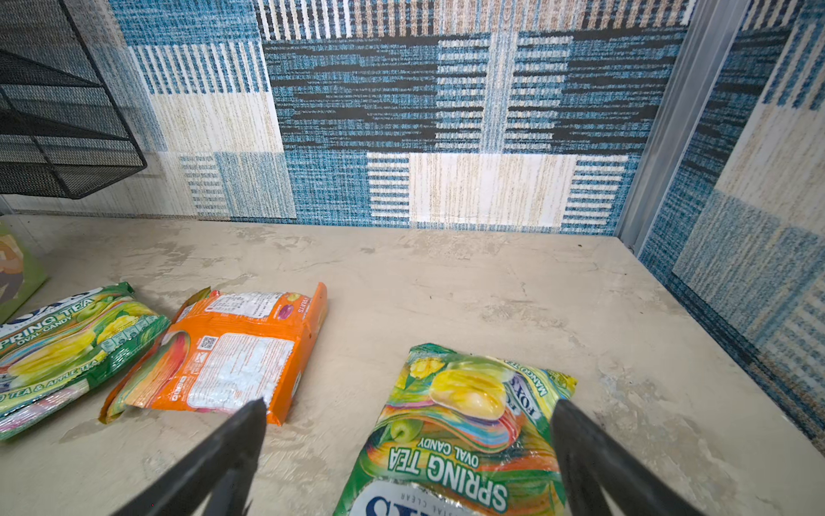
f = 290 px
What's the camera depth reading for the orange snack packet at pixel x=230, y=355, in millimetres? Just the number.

236

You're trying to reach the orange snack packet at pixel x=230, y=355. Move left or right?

left

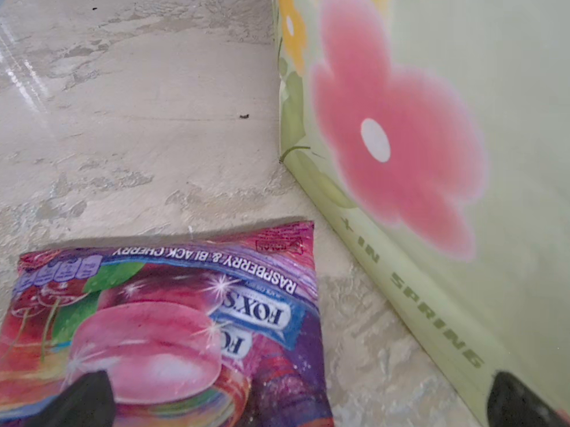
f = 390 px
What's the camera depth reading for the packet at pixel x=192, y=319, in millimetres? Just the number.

142

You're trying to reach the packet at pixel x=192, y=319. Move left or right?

left

